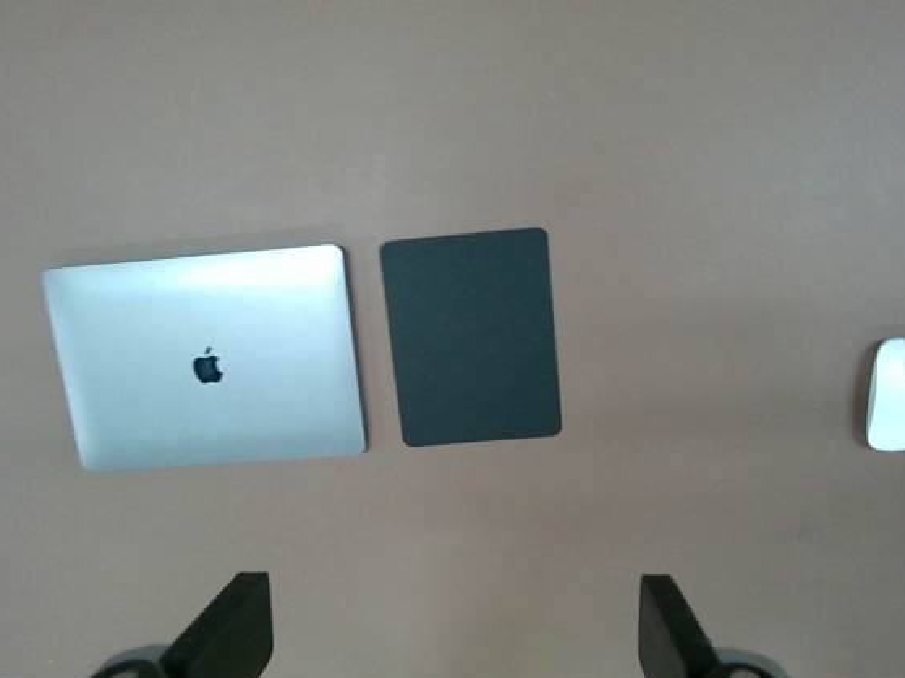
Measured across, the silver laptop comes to 8.2 in.
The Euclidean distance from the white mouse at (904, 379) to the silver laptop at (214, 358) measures 26.6 in.
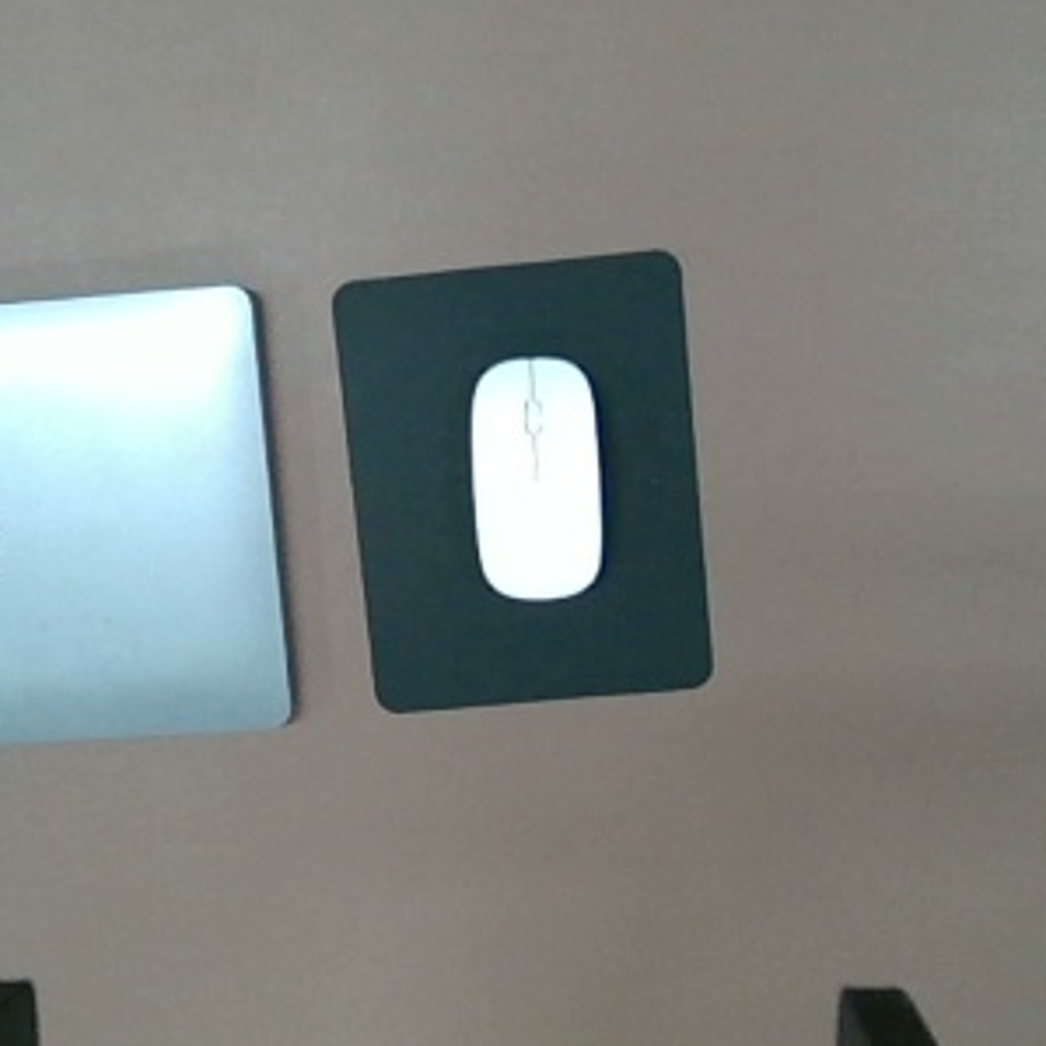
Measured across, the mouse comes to 2.3 in.
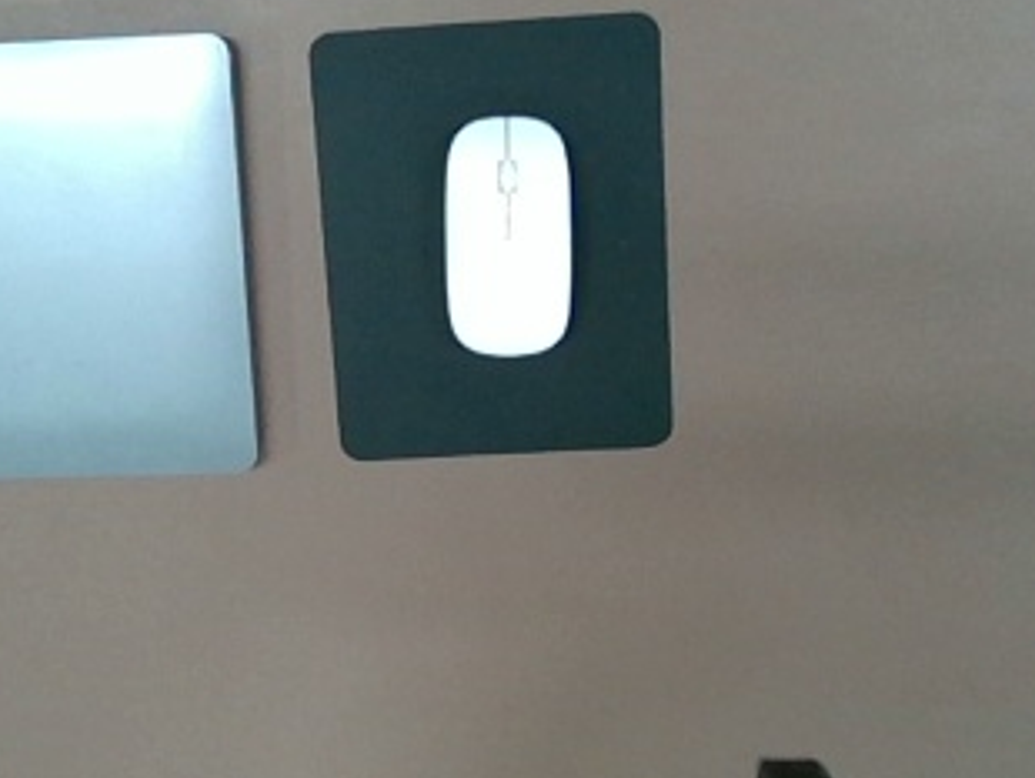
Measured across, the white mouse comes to 2.3 in.
